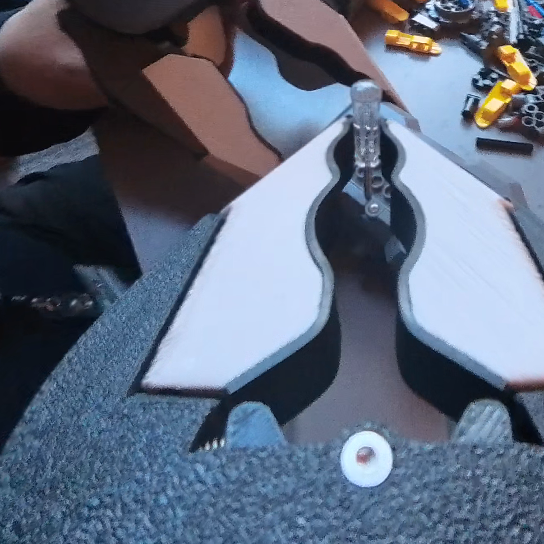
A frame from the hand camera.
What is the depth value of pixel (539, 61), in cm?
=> Estimated at 23.3 cm.
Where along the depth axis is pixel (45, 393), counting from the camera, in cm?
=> Somewhere near 7.6 cm.
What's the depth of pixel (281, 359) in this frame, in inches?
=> Pixel (281, 359) sits about 2.8 in away.
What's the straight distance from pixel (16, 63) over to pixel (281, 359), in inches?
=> About 9.4 in, straight-line.
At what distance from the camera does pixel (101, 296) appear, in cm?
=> 28.4 cm or so.
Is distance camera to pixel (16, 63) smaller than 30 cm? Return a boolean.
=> true
